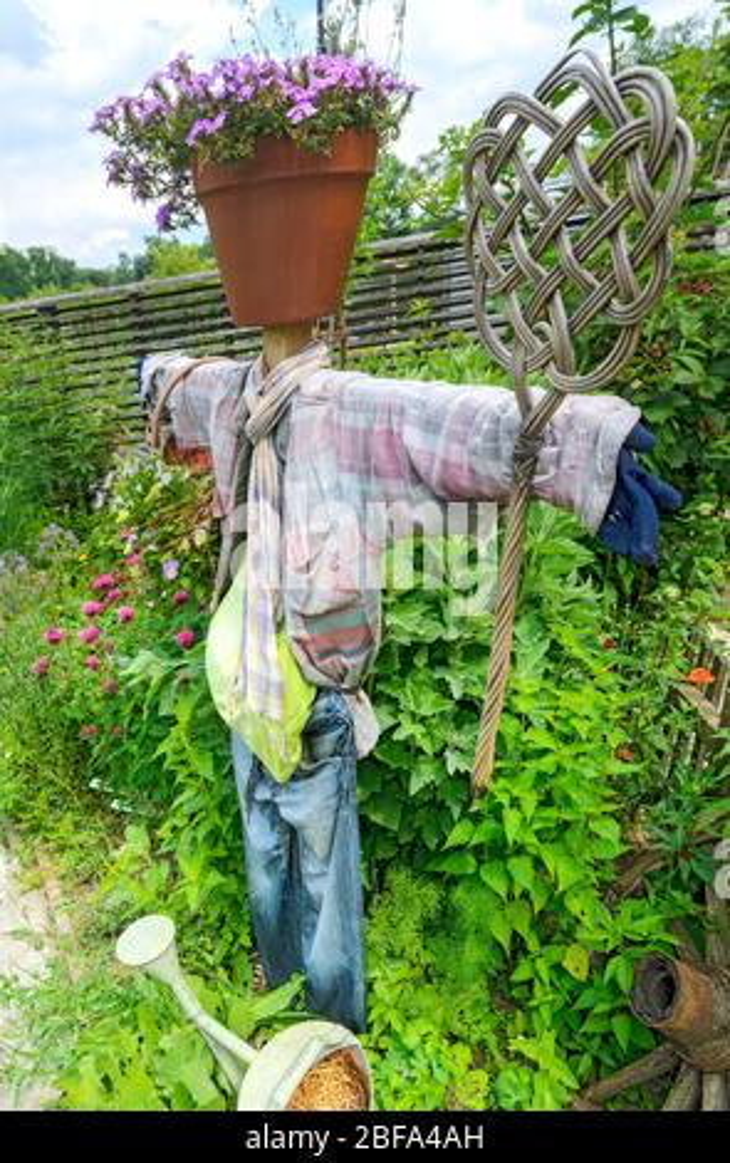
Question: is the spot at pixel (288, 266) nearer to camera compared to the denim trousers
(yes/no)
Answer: yes

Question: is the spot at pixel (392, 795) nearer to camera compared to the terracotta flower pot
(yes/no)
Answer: no

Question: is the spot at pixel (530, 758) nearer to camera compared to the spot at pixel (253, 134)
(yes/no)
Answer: no

